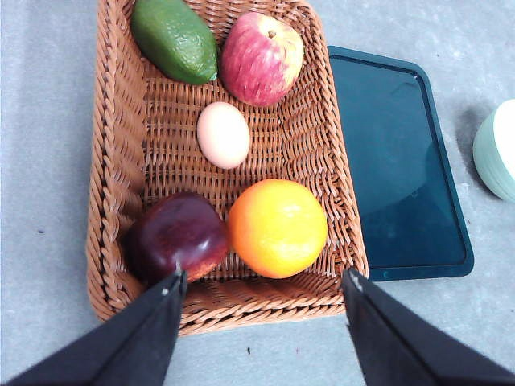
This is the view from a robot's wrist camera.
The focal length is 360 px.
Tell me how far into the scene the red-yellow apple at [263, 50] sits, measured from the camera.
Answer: 29.8 cm.
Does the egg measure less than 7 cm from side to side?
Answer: yes
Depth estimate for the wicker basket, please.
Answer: Estimated at 30.5 cm.
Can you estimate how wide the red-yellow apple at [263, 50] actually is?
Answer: About 6.7 cm, judging by the image.
